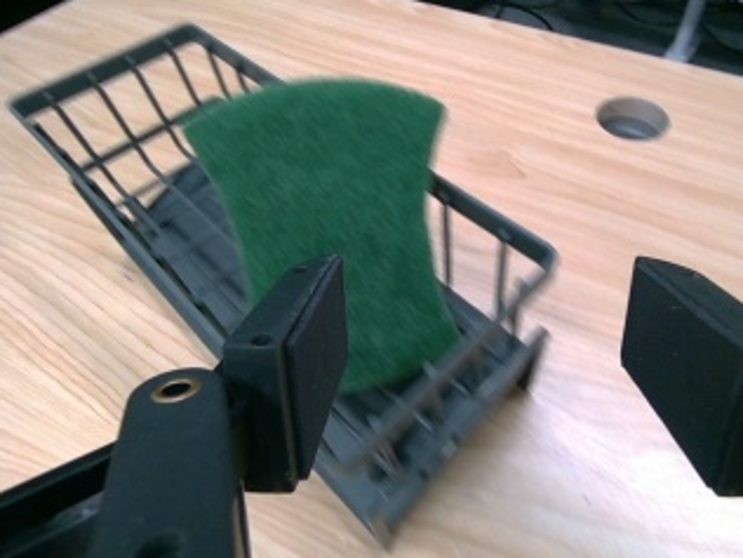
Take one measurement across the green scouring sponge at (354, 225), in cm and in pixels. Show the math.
Actual size ~ 10.5 cm
Endpoints: (300, 84), (412, 374)
Size in the image = sqrt((412 - 300)**2 + (374 - 84)**2) = 311 px
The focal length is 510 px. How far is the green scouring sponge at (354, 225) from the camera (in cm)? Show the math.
Distance = focal length * actual size / size in the image = 510 * 10.5 / 311 = 17.2 cm
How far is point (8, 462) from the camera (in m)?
0.23
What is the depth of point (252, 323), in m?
0.08
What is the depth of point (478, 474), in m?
0.22
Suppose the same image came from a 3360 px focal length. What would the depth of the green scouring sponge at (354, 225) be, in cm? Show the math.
Distance = focal length * actual size / size in the image = 3360 * 10.5 / 311 = 113.4 cm
